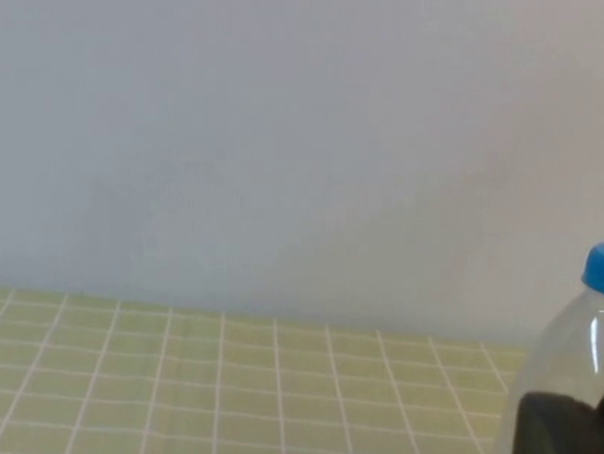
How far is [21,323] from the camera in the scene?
0.739 m

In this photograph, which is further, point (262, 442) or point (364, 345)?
point (364, 345)

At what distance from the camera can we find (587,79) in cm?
75.3

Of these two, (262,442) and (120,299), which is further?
(120,299)

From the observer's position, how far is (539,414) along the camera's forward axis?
0.105 meters

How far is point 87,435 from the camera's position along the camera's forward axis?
59.1 cm

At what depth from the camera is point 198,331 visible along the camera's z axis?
0.767 meters

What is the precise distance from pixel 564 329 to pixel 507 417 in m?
0.051

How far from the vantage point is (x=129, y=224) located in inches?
30.76

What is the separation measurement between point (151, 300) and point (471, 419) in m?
0.305

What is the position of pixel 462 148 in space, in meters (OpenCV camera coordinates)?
(0.135, -0.066, 0.769)

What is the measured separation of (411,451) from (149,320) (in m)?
0.269

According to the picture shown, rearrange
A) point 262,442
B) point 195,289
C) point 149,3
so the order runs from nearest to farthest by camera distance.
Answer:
point 262,442, point 149,3, point 195,289

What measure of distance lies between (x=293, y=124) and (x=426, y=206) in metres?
0.137

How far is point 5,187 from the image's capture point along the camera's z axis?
2.511 feet

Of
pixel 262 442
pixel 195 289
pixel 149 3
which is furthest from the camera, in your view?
pixel 195 289

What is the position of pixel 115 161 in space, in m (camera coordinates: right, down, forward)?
(-0.160, -0.056, 0.760)

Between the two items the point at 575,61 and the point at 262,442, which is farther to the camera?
the point at 575,61

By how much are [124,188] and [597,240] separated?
415 millimetres

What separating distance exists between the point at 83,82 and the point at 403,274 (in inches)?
12.80

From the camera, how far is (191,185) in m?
0.770

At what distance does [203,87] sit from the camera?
0.739 meters

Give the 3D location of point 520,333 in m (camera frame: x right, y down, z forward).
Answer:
(0.200, 0.098, 0.832)
